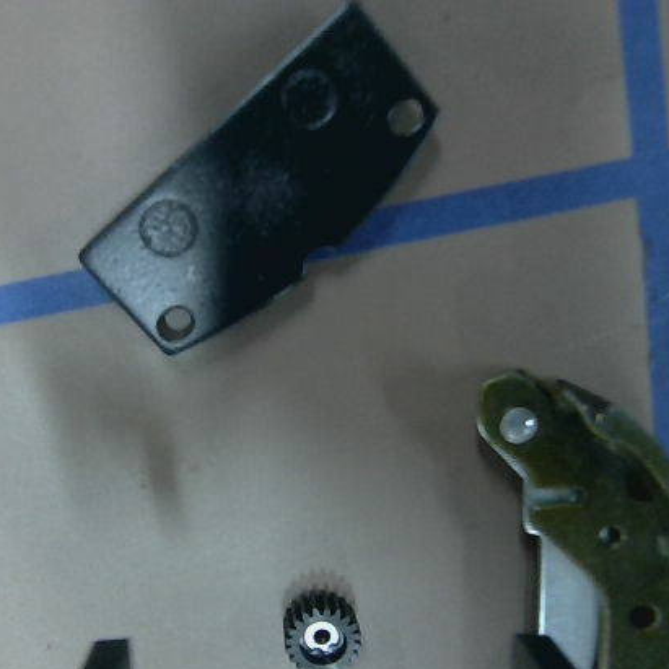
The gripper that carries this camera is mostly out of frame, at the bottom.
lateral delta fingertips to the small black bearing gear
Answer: right by 0.005 metres
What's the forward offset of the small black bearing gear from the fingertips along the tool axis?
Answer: 0.051 metres
